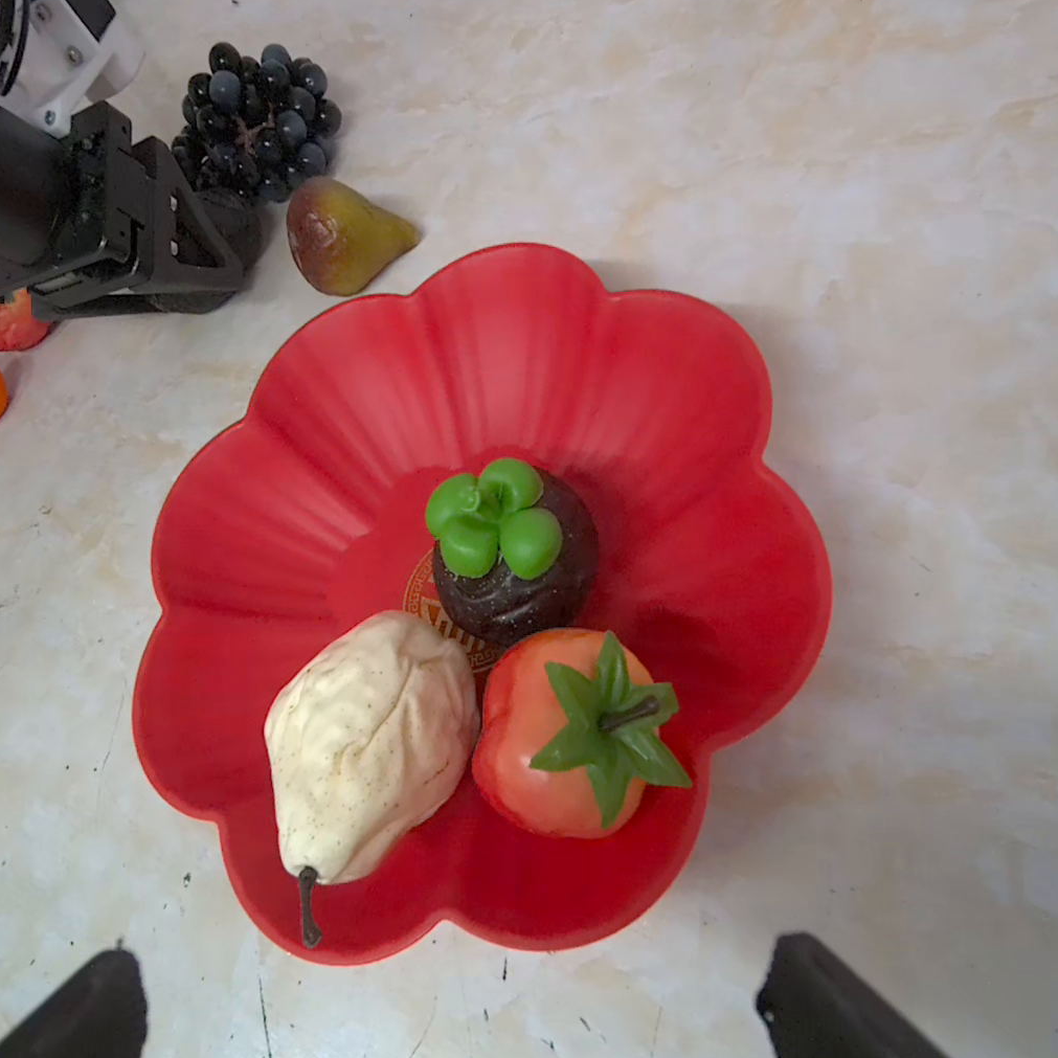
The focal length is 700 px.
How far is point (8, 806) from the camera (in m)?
0.345
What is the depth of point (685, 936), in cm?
22.6
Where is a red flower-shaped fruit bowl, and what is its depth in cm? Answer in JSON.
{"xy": [513, 361], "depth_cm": 30.2}
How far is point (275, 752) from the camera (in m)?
0.232
